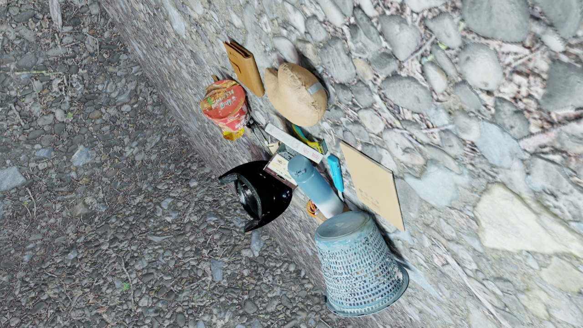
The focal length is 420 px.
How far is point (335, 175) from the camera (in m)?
1.040
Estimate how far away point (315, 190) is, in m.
1.060
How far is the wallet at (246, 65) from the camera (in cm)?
105.0
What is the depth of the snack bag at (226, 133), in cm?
140.0
